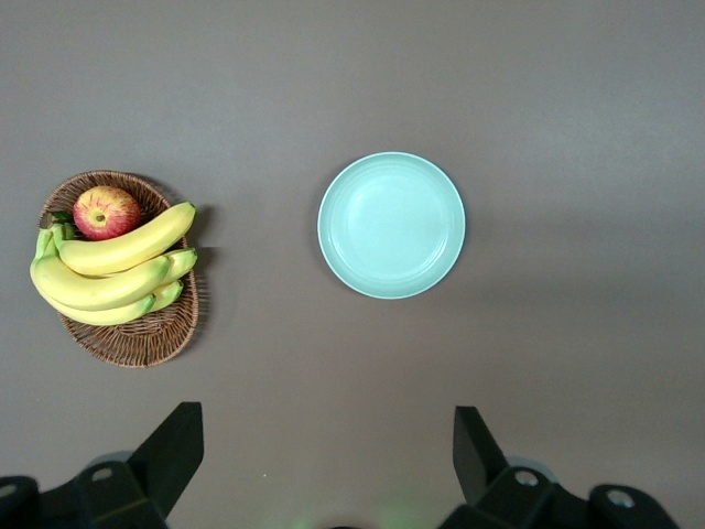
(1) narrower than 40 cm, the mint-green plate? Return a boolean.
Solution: True
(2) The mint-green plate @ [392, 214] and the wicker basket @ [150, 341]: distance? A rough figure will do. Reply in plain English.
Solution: roughly 40 cm
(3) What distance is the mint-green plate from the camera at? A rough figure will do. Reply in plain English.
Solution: Approximately 59 cm.
